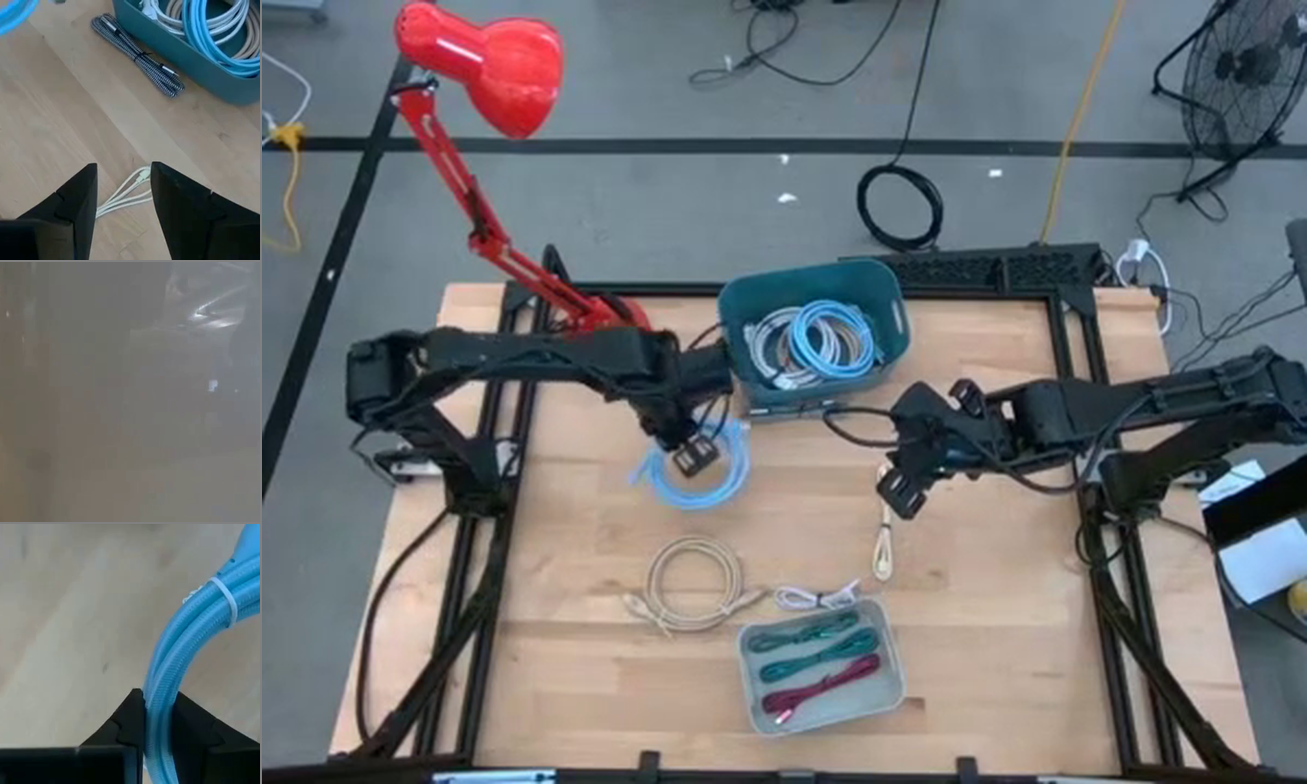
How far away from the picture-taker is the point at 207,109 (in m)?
0.323

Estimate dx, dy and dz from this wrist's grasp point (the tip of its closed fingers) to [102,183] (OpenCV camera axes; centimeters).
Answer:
(-3.2, 4.9, 18.3)

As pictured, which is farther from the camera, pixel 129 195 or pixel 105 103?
pixel 105 103

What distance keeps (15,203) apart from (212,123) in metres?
0.273

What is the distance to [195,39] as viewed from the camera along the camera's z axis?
0.281 meters

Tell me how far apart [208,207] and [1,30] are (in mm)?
273

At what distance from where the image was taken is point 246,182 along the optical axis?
302 mm

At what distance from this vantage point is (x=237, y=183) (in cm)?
30.1

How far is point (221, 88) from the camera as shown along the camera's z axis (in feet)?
0.962

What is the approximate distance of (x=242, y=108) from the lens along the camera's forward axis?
326 mm

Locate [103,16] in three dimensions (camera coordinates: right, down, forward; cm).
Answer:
(-3.9, -16.6, 33.8)

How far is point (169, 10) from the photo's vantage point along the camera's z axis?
33.2cm

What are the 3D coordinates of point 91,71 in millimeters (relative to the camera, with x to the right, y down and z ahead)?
(-56, -84, 329)

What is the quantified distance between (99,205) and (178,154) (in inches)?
4.64

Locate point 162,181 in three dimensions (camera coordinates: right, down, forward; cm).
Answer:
(1.2, 2.0, 9.0)

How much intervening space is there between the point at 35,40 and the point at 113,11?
0.126m

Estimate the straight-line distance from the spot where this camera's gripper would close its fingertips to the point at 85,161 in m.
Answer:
0.197

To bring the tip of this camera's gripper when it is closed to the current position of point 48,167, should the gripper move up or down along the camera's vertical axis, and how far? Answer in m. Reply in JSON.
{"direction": "down", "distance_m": 0.029}

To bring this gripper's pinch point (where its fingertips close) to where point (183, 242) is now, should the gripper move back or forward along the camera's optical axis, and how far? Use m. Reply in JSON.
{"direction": "back", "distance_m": 0.034}

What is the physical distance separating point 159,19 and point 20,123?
0.765ft

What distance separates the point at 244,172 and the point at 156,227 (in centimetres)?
12.8

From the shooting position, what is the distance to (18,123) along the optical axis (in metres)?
0.305

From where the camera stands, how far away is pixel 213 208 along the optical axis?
0.066 meters
